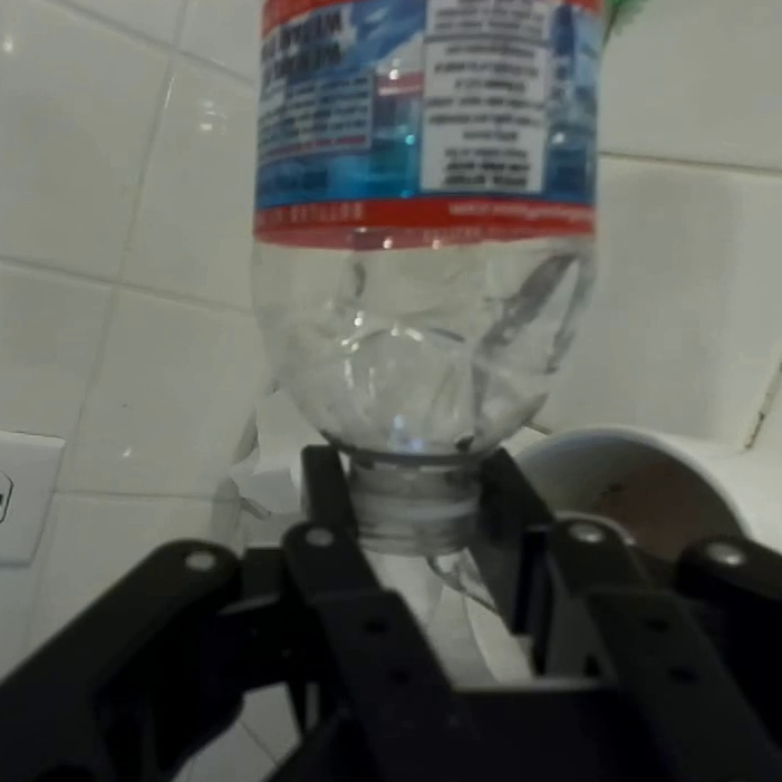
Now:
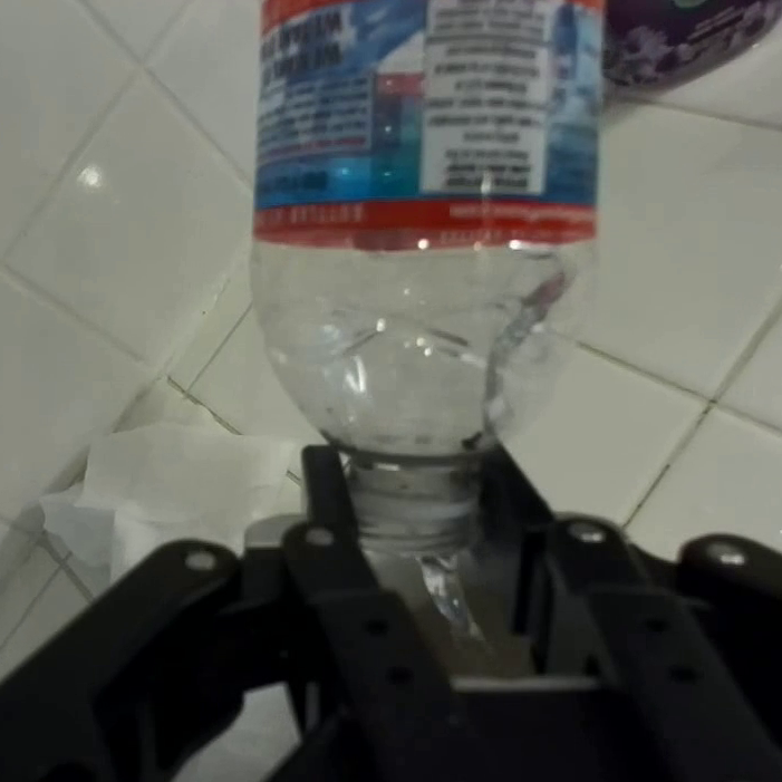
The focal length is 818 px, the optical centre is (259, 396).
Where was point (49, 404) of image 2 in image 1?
[206, 387]
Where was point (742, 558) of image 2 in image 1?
on the gripper
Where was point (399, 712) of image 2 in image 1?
on the gripper
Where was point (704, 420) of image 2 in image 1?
out of view
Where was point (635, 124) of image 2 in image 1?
out of view
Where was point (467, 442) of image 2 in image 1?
moved
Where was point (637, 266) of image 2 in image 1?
[739, 56]
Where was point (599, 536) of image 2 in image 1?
on the gripper
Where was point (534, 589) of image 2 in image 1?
on the gripper
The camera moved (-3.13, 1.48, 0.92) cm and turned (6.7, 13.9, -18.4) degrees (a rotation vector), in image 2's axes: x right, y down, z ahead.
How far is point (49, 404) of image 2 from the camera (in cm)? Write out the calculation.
Same point in image 1: (206, 387)
Lens distortion: small
With the camera's turn undone = (206, 387) rotated by (-6.7, -13.9, 18.4) degrees = (-8, 434)
Parallax in x = -8 - 49 = -57 px
Pixels from centre = -8 - 259 = -267 px
Depth = (focal length * move right - pixels from centre * move ahead) / parallax = (818 * (-3.13) - (-267) * 0.92) / (-57) = (-2560.34 - (-245.64)) / (-57) = -2314.7 / (-57) = 40.6 cm
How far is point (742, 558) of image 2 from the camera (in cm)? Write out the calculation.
Same point in image 1: it moves with the camera, so can't triangulate
Estimated depth ~ 11.8 cm
